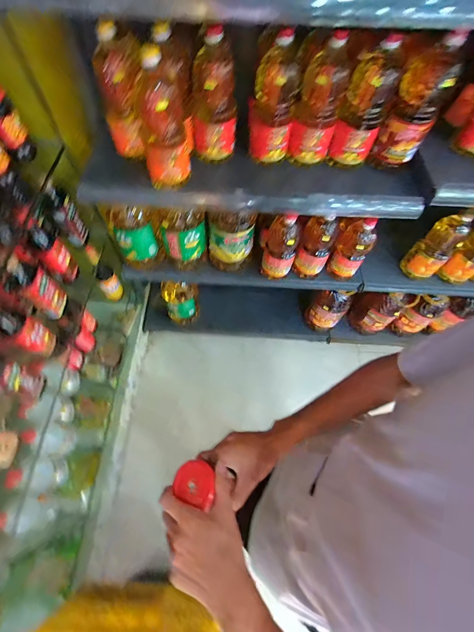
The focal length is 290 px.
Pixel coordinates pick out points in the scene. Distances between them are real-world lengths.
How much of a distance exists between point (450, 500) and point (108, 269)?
107.3 centimetres

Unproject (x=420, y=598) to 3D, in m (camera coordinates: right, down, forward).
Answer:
(0.121, 0.186, 0.213)

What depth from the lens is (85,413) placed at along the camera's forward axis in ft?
3.90

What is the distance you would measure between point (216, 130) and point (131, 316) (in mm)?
890

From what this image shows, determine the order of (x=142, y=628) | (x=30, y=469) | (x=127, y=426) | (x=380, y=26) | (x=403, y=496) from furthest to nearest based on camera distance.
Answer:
(x=127, y=426) > (x=30, y=469) > (x=142, y=628) > (x=380, y=26) > (x=403, y=496)

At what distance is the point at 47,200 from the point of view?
2.475 ft

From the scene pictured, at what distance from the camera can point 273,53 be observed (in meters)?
0.58

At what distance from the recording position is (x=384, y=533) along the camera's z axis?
0.26 m

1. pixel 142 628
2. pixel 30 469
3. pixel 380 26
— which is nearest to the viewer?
pixel 380 26

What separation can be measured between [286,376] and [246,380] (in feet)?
0.72

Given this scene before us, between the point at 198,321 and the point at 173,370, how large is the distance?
0.34 metres

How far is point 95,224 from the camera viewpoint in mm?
886

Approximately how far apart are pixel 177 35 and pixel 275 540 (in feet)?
3.12

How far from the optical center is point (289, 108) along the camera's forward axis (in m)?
0.66

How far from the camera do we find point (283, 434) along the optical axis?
49.2 cm

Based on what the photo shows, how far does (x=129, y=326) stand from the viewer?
129.7 centimetres

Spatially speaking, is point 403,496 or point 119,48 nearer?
point 403,496

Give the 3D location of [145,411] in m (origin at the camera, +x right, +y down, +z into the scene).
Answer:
(-0.479, 0.486, 1.527)

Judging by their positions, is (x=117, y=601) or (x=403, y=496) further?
(x=117, y=601)

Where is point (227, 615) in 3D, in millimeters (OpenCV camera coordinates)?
(-11, 318, 333)

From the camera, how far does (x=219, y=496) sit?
39.2 cm

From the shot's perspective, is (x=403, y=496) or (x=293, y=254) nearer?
(x=403, y=496)

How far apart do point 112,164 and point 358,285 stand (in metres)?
0.89
